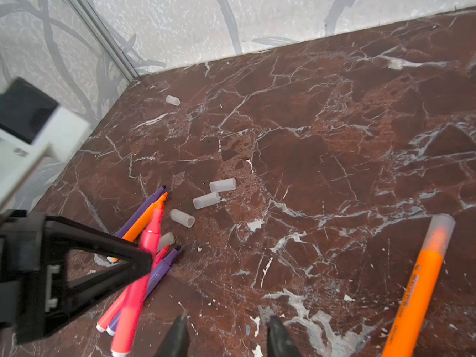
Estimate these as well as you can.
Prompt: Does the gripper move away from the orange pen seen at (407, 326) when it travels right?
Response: No.

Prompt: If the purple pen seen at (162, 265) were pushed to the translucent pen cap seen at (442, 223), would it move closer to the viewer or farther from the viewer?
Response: Closer.

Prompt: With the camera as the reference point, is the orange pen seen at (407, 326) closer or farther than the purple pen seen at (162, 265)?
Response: Closer.

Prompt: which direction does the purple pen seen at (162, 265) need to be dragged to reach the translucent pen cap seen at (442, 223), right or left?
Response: Right.

